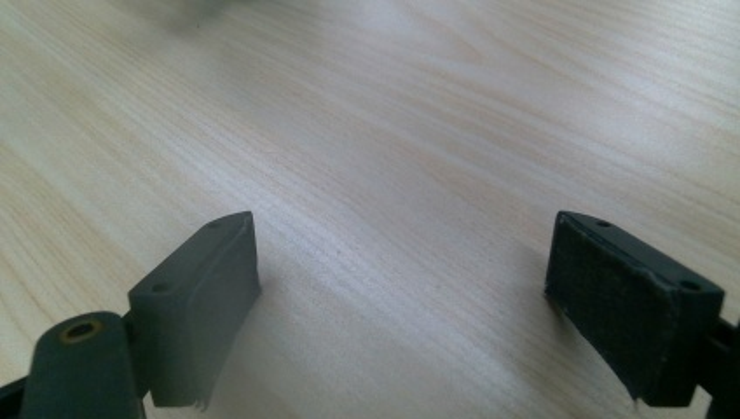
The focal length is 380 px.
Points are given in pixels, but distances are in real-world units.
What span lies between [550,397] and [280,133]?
110 millimetres

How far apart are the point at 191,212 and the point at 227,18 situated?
9.4cm

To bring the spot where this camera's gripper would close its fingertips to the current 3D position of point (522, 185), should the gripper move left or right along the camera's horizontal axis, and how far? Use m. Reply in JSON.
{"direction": "right", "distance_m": 0.040}

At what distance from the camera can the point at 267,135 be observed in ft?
0.426

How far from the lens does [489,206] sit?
116 mm

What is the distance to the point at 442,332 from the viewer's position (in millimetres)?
98

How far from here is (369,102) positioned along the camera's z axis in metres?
0.137

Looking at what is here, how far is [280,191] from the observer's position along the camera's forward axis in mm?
119

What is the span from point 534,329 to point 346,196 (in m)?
0.065

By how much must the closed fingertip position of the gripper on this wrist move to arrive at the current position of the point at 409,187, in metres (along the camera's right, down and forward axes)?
(0.004, -0.013, 0.007)

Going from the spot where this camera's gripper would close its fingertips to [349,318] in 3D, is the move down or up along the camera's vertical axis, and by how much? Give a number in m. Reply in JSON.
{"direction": "down", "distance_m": 0.022}

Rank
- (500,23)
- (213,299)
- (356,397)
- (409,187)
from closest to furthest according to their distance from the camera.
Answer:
1. (213,299)
2. (356,397)
3. (409,187)
4. (500,23)

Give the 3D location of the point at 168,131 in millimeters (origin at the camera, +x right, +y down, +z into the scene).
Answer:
(-70, -27, 131)

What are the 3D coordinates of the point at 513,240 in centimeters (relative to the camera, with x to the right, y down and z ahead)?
(4.2, 0.9, 11.1)

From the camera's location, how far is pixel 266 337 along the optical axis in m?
0.098

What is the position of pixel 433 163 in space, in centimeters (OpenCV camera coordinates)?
(2.1, -1.5, 12.4)

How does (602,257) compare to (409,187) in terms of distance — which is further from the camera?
(409,187)

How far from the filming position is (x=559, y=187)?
0.392 ft

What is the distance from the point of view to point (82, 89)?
141 millimetres

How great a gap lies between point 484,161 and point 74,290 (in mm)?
127

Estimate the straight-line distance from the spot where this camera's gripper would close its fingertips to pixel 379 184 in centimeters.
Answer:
1.7

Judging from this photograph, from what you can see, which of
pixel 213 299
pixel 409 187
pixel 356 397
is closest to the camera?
pixel 213 299

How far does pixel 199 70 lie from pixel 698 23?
205mm

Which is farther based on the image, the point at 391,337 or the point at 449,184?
the point at 449,184

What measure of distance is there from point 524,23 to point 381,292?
0.425 feet

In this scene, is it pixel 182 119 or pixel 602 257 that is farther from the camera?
pixel 182 119

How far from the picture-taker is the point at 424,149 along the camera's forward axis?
0.416 feet
